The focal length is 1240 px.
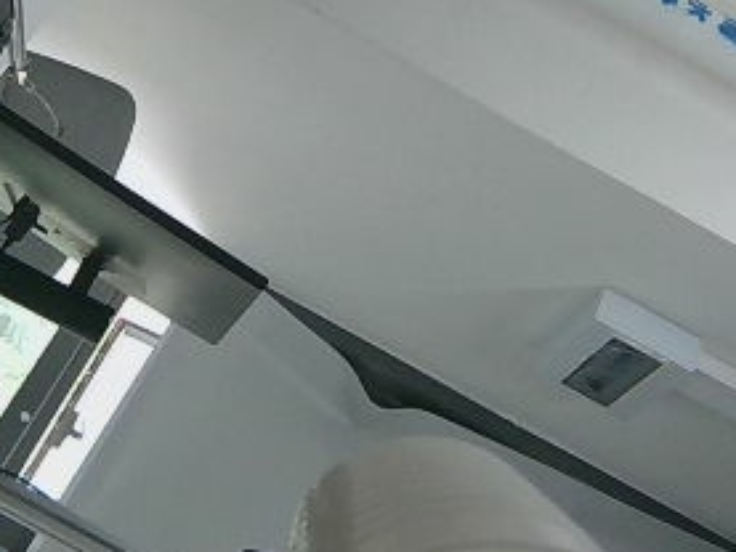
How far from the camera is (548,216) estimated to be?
257.8 cm

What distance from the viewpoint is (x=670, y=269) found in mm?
2578

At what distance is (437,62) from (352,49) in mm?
169

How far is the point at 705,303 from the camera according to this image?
2.617 metres

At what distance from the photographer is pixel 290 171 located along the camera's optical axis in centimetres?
276.6

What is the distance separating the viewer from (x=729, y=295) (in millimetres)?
2571

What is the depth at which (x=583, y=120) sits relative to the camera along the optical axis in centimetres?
247.6

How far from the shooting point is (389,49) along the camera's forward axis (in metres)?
2.393

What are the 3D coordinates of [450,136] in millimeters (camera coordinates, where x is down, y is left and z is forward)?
(-282, -166, 2501)

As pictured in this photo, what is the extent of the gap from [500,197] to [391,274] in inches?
17.07

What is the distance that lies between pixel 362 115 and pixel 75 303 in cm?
139.8

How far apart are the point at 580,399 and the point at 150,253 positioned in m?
2.040

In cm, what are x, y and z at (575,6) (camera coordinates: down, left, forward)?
(-56.4, -43.2, 258.2)

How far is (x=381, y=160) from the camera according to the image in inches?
103.68

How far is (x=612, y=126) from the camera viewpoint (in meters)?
2.493

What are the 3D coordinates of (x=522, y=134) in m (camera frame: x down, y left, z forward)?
(-0.278, -0.300, 2.426)
